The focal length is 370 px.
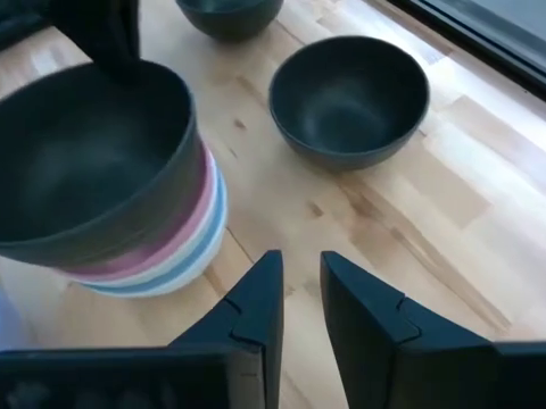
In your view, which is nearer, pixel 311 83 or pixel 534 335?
pixel 534 335

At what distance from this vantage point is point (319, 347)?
0.32 m

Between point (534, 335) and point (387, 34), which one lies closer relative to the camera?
point (534, 335)

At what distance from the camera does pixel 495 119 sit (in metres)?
0.40

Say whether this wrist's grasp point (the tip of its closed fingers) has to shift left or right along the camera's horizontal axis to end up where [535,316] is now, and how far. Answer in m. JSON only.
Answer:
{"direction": "right", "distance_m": 0.208}

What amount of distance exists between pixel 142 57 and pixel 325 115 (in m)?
0.29

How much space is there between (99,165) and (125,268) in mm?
90

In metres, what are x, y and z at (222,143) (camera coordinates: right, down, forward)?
(-0.059, -0.071, 0.431)

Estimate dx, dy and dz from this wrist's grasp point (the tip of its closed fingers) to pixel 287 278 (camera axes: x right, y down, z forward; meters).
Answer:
(0.002, 0.052, 0.240)

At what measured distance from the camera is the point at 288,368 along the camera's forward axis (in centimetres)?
31.3

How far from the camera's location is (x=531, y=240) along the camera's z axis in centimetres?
33.5

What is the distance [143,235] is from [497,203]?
12.79 inches

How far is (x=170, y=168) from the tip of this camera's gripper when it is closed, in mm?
113

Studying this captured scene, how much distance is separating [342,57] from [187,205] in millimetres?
254

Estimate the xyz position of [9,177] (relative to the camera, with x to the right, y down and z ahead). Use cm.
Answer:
(-17.8, -1.8, 24.9)

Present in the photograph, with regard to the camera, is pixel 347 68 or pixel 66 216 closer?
pixel 66 216

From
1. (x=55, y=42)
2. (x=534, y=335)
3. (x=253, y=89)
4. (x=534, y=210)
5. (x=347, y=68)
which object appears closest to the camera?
(x=534, y=335)

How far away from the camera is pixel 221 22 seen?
0.44 metres

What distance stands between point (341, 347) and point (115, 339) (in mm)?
316

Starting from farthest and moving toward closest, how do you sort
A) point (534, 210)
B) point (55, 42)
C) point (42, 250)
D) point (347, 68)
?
point (55, 42), point (347, 68), point (534, 210), point (42, 250)

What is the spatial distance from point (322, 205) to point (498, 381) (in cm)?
34.1

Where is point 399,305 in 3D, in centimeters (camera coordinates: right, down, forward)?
(2.5, 2.0, 7.3)

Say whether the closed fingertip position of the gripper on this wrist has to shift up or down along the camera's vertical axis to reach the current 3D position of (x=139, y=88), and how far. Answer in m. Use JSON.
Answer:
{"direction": "up", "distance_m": 0.101}

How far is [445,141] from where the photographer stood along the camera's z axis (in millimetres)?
394

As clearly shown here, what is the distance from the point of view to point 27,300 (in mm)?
372

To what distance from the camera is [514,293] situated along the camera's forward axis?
0.32 metres

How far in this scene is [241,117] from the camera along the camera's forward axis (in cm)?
44.5
